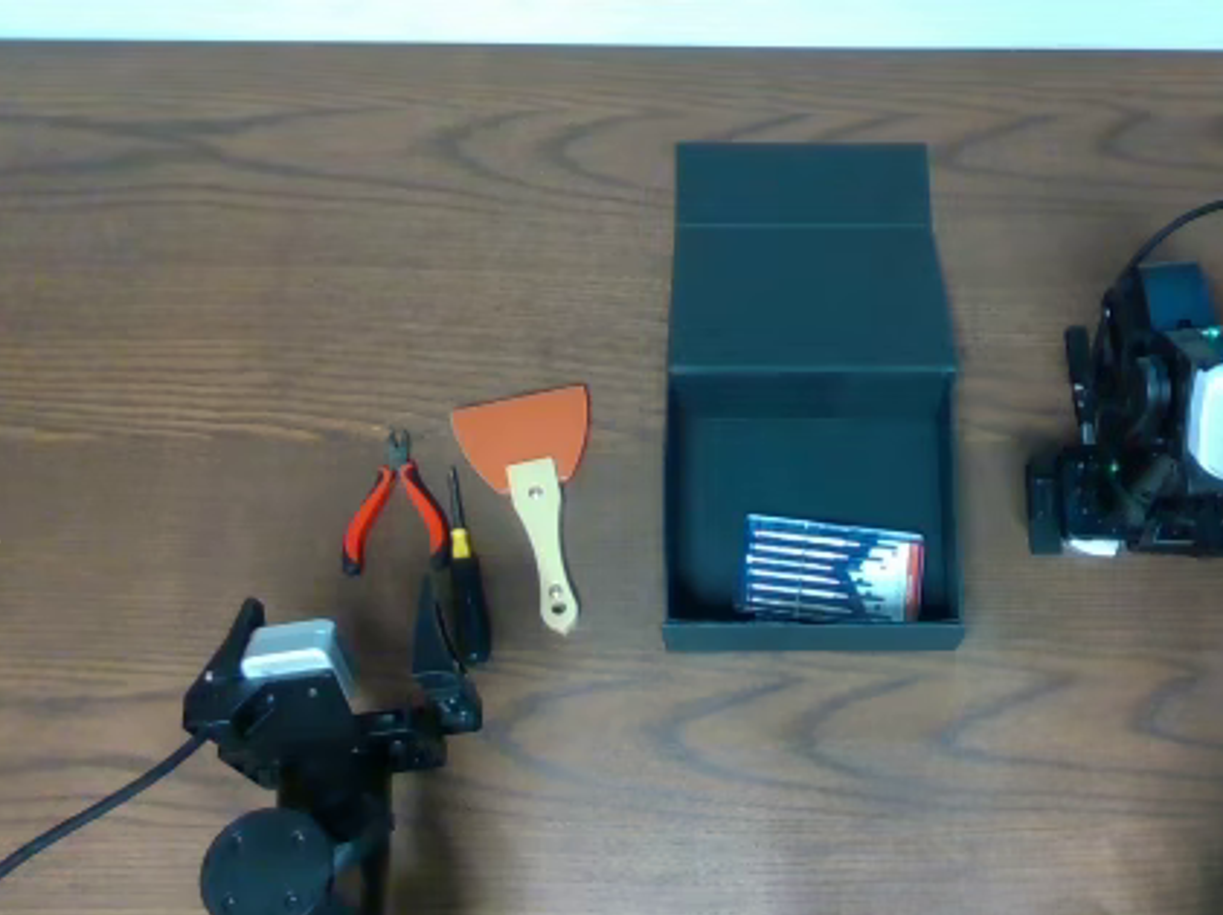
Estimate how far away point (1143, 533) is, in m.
0.85
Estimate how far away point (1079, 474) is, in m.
0.86
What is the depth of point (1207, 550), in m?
0.86
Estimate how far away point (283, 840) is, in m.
0.59
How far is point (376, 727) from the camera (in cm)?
67.9
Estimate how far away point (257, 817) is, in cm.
59.1
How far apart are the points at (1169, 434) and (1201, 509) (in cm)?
16.3
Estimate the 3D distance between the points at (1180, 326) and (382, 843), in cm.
52.0
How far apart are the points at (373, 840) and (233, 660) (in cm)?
12.8
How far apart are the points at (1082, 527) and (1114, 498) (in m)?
0.03
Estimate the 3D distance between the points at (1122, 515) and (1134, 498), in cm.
2.7
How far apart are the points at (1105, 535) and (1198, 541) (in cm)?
6.1
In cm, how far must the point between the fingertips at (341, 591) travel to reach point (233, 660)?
7.0
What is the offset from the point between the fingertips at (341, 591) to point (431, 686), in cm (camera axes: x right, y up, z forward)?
6.3, -4.8, -4.7
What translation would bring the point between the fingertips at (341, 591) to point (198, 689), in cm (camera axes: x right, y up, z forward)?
-5.4, -4.8, -6.1
